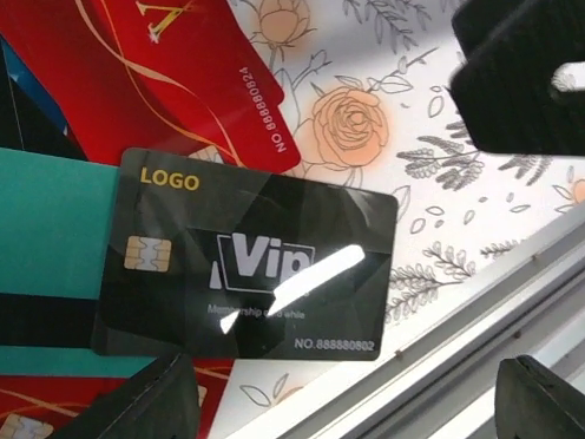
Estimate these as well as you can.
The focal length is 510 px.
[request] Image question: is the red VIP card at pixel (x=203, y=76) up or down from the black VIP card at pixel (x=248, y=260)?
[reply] up
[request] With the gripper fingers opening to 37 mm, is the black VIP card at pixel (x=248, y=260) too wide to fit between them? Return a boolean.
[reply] true
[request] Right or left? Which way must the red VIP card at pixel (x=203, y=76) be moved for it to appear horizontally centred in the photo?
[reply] right
